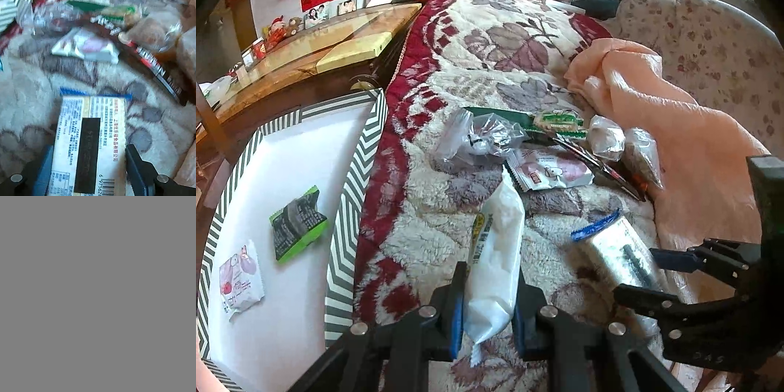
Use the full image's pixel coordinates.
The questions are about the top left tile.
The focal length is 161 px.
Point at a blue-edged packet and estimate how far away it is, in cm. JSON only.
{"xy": [90, 155], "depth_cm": 10.6}
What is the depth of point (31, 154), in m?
0.153
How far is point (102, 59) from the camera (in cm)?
16.2
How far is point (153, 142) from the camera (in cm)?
14.5
